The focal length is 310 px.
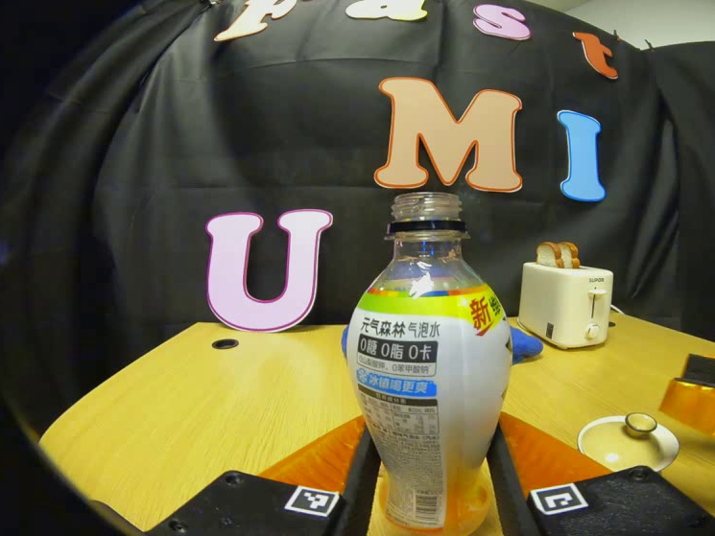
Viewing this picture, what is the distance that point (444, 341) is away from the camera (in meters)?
0.08

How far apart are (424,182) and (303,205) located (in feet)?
0.95

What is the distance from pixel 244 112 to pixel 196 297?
53.3 cm

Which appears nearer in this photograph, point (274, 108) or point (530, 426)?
point (530, 426)

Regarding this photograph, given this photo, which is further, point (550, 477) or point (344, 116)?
point (344, 116)

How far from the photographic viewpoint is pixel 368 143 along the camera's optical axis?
2.224ft

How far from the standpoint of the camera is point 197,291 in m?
0.70

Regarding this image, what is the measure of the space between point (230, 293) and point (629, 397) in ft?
2.60

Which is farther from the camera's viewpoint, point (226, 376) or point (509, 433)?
point (226, 376)

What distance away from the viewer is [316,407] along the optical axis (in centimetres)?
35.6

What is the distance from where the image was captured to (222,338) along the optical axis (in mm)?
618

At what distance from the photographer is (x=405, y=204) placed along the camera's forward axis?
0.341 ft

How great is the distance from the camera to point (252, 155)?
68.2 centimetres

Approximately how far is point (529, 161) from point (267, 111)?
0.69 meters

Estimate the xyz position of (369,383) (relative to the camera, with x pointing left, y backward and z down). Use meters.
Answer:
(-0.003, -0.094, 0.043)

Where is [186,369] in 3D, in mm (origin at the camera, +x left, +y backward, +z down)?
(311, -451, 188)

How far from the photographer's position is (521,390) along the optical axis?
33.5 cm
